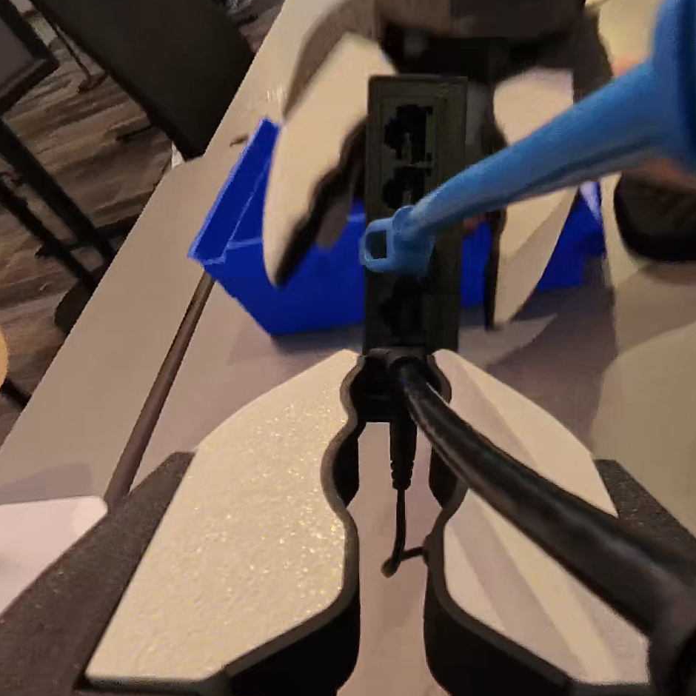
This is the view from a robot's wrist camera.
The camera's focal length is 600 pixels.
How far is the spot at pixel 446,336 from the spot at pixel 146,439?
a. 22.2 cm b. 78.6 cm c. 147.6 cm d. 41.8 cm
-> d
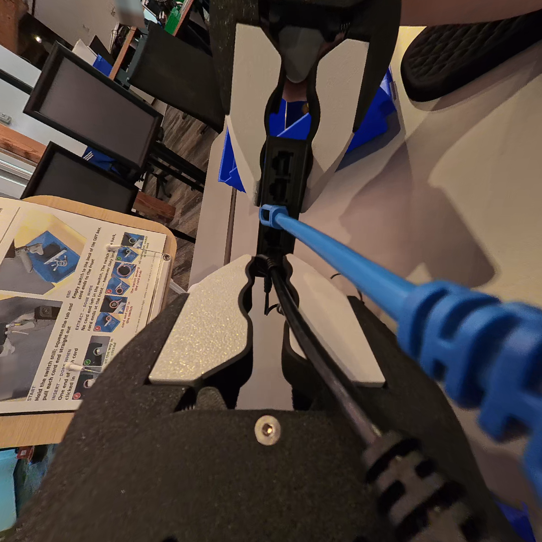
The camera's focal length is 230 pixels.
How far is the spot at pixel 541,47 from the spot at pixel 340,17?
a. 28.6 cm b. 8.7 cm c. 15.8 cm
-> a
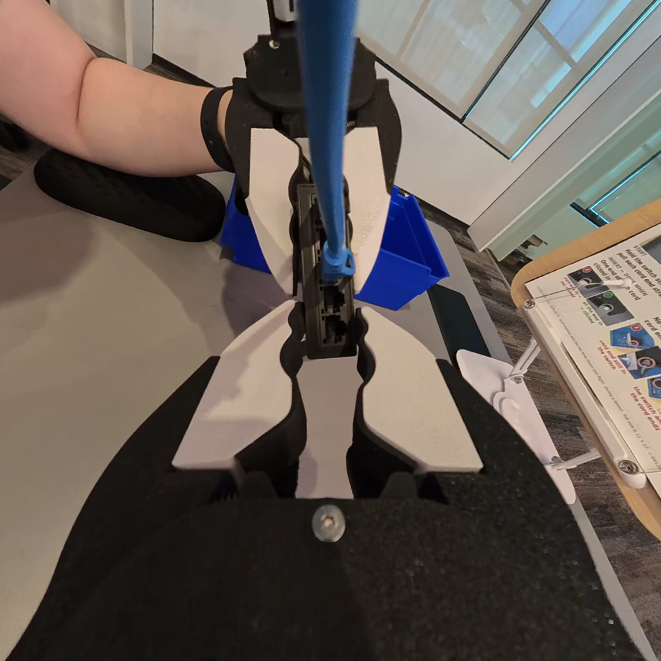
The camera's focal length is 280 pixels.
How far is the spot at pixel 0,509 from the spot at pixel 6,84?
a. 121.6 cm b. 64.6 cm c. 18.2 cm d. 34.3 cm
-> d
